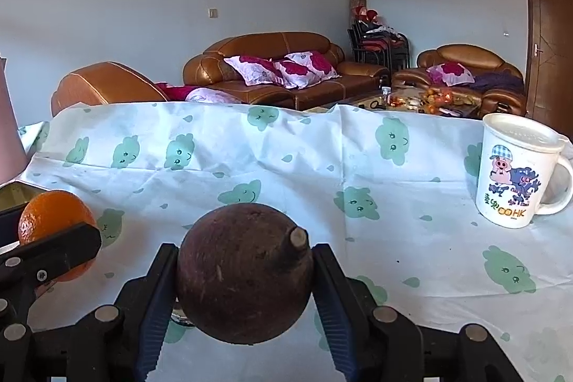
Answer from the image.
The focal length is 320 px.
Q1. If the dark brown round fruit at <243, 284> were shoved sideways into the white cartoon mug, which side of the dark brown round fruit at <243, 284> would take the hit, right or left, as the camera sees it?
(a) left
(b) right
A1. (b) right

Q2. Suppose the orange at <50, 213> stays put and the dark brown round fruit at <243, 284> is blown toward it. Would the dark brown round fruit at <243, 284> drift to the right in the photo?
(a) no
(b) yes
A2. (a) no

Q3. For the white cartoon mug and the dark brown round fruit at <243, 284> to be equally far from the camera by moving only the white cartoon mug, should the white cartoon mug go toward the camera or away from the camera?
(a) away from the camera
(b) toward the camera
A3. (b) toward the camera

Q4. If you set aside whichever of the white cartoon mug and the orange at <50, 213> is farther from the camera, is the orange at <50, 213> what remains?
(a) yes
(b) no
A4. (a) yes

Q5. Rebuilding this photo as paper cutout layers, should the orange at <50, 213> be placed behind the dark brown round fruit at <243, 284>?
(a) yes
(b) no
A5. (a) yes

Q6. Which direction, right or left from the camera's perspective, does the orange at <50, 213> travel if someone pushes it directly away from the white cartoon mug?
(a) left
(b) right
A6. (a) left

